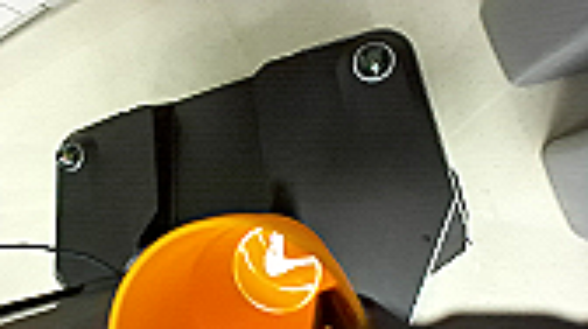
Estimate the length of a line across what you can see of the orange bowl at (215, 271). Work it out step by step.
Real size ≈ 8.6 cm
Edge pixels: (127, 271), (341, 271)
Apparent size = 341 - 127 = 214 px
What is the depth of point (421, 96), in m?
0.404
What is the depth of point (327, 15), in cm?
74.0
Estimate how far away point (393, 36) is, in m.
0.423
